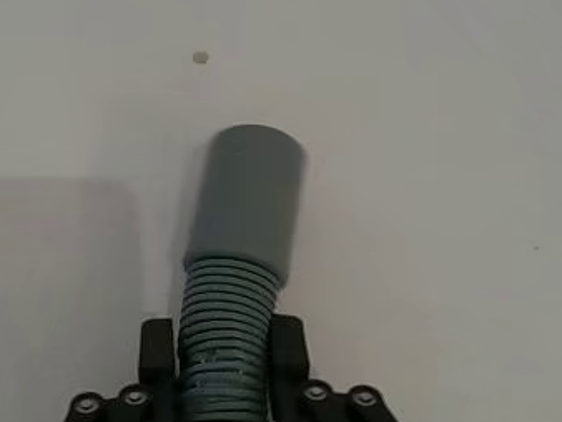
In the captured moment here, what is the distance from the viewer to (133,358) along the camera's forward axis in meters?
0.176

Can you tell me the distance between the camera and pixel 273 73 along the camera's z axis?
9.12 inches

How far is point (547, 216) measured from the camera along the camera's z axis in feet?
0.724

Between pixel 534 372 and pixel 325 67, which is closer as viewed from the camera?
pixel 534 372

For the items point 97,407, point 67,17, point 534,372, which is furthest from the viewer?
point 67,17

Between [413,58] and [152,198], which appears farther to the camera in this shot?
[413,58]

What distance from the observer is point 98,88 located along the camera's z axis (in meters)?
0.217

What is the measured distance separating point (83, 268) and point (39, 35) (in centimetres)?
9.1

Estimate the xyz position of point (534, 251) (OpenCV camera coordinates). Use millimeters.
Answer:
(78, 13, 214)

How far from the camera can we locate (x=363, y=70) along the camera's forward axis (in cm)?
23.8

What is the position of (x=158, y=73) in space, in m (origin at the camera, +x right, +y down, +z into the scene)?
(-0.042, -0.047, 0.224)

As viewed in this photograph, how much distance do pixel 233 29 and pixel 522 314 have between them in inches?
5.35

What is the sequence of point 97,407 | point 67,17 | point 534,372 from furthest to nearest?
1. point 67,17
2. point 534,372
3. point 97,407

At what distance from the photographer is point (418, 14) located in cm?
25.5

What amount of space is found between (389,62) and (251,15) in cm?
5.2

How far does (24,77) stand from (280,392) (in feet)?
0.453

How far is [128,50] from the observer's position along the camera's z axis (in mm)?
227

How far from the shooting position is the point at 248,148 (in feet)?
0.625

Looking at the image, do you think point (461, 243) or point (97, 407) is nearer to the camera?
point (97, 407)

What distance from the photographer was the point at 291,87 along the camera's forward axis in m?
0.230

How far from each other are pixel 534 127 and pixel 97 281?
6.16 inches

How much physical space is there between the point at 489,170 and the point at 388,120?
3.7 centimetres

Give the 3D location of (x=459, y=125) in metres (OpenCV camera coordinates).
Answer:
(0.060, -0.029, 0.233)
